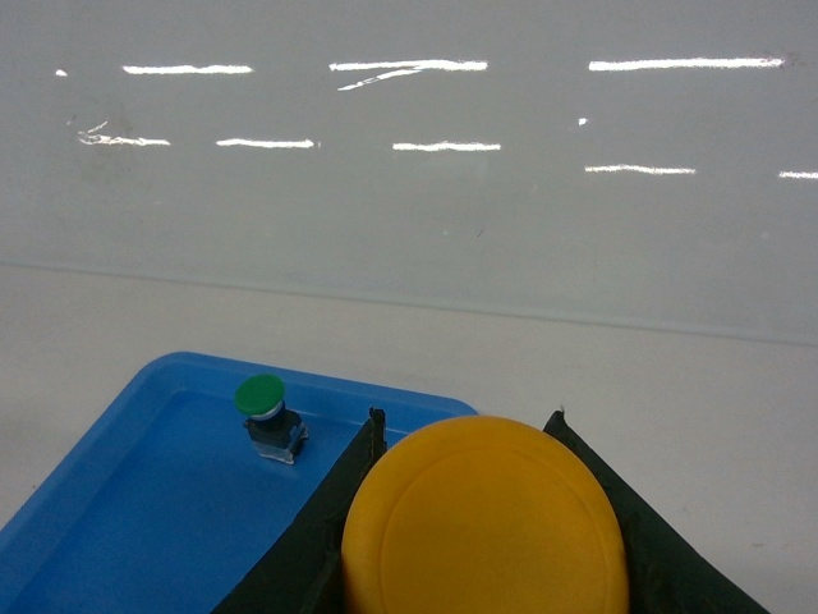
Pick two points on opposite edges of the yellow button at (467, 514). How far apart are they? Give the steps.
Real size ≈ 3.7 cm
Endpoints: (349, 514), (614, 514)
Size in the image = 614 − 349 = 265 px
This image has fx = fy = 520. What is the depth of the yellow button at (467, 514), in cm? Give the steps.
Depth = focal length × real size / size in the image = 520 × 3.7 / 265 = 7.3 cm
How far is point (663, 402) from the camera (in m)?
0.441
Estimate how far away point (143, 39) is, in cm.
53.5
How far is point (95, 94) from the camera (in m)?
0.577
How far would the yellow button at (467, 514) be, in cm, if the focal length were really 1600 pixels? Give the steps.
Depth = focal length × real size / size in the image = 1600 × 3.7 / 265 = 22.3 cm
